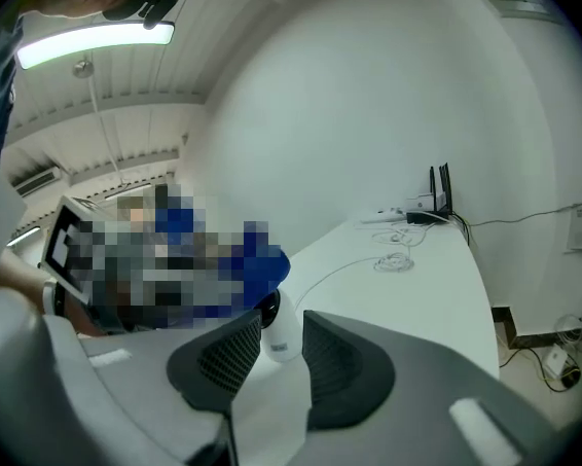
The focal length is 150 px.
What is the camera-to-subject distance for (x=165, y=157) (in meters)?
2.455

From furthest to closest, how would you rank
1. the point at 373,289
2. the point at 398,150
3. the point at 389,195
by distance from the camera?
the point at 389,195
the point at 398,150
the point at 373,289

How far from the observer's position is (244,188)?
5.162ft

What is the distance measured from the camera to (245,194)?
1598 millimetres

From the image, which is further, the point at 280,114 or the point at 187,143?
the point at 187,143

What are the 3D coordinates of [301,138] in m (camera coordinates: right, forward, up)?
(0.078, 0.978, 0.656)

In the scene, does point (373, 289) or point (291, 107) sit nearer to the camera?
point (373, 289)

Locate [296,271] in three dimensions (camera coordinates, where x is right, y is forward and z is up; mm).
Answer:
(19, 499, -125)

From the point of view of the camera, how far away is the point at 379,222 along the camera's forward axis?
2.333 feet

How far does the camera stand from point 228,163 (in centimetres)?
160.3

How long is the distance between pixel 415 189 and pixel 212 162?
218.2 cm

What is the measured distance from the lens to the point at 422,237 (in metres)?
0.427

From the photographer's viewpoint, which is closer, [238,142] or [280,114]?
[280,114]

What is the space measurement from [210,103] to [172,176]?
9.951 feet

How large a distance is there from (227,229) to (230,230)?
9.9 cm

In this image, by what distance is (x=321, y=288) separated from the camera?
0.365 metres

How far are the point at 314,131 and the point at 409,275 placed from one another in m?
0.981

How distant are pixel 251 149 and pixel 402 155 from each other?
120.5 centimetres

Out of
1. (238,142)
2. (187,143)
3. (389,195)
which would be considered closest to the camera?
(389,195)

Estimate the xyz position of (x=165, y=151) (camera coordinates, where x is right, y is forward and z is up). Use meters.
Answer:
(-2.581, 2.424, 1.694)

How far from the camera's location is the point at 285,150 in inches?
43.20

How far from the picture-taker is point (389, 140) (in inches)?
26.38

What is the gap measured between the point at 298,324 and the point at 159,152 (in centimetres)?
385.6
